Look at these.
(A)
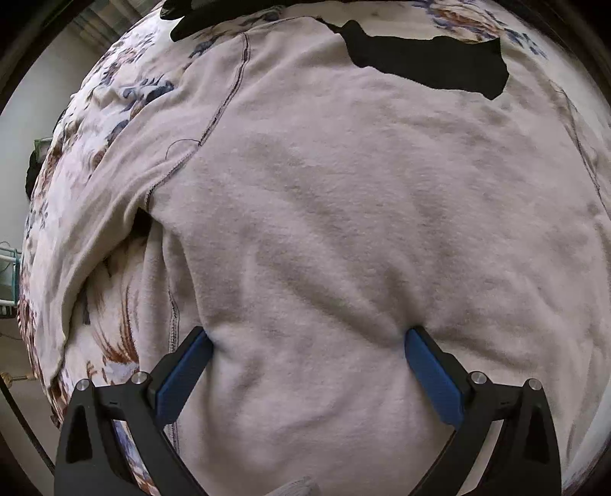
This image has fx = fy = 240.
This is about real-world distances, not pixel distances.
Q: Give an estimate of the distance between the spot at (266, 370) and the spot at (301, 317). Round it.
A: 3 cm.
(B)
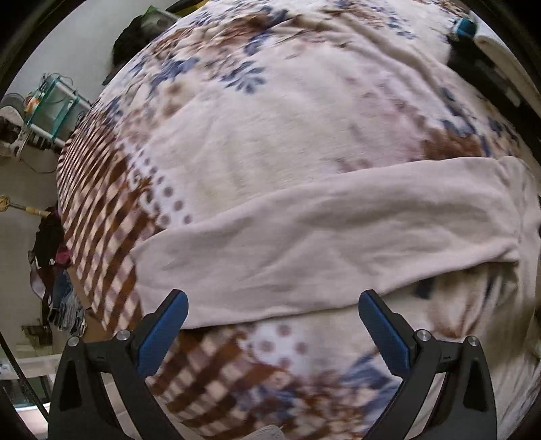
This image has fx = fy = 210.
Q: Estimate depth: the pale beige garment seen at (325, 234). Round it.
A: 14 cm.
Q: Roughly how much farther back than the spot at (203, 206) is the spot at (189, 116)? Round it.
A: 3 cm.
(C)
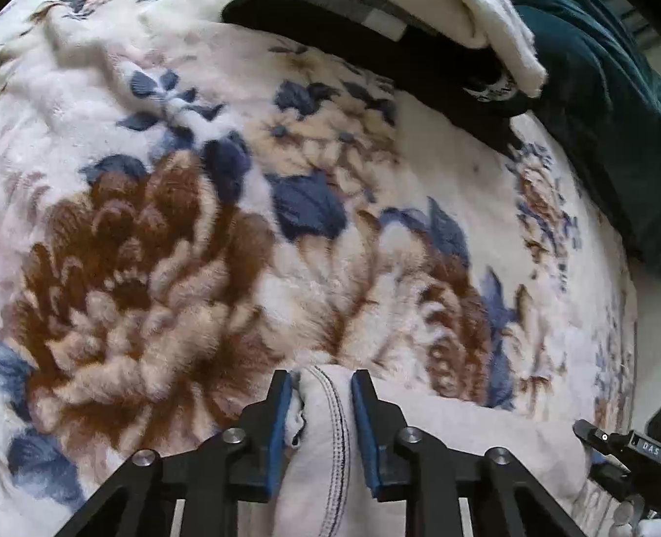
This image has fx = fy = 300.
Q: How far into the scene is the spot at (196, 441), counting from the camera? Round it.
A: 10 cm.
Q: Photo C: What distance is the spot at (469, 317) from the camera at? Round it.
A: 19 cm.
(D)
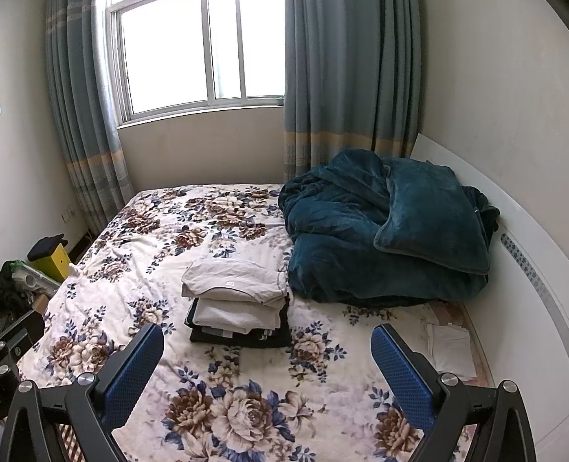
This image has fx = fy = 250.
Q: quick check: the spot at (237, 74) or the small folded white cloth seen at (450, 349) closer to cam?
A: The small folded white cloth seen at (450, 349).
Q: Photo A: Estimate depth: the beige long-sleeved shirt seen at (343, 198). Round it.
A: 11 cm.
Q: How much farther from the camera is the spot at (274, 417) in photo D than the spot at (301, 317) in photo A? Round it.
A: 51 cm.
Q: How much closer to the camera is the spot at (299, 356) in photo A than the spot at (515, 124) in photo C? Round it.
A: 21 cm.
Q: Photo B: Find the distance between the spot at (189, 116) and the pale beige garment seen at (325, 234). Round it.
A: 19 cm.
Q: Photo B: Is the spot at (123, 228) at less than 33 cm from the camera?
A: Yep.
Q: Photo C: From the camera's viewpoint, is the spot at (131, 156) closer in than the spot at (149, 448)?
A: Nope.
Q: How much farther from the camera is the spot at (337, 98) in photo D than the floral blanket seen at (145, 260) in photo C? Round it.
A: 137 cm.
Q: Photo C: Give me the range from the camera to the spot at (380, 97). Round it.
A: 21 cm.
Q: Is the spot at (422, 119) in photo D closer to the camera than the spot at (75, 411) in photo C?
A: Nope.
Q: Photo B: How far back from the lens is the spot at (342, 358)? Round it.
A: 12 cm.
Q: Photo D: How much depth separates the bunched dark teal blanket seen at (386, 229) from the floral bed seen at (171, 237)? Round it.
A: 46 cm.
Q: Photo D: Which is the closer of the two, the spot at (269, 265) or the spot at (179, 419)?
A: The spot at (179, 419).
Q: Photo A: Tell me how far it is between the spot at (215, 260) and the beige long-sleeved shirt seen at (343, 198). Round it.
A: 7 cm.
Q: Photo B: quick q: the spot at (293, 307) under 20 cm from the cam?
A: Yep.
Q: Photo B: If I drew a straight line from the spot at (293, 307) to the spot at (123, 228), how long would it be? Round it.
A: 19 cm.
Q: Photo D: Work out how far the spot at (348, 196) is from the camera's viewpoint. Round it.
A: 107 cm.
